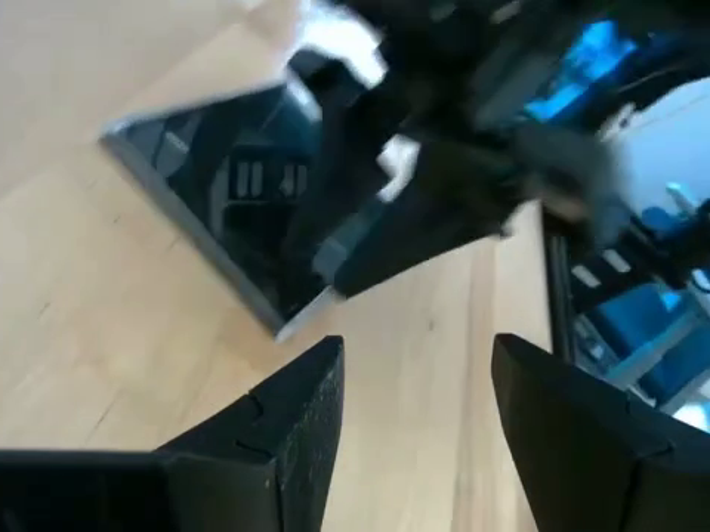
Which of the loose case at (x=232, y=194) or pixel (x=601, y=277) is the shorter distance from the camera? loose case at (x=232, y=194)
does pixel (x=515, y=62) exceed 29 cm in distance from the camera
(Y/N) N
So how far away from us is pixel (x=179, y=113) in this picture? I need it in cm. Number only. 25.7
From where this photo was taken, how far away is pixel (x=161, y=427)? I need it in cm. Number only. 17.2
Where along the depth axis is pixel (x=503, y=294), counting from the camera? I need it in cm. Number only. 37.3
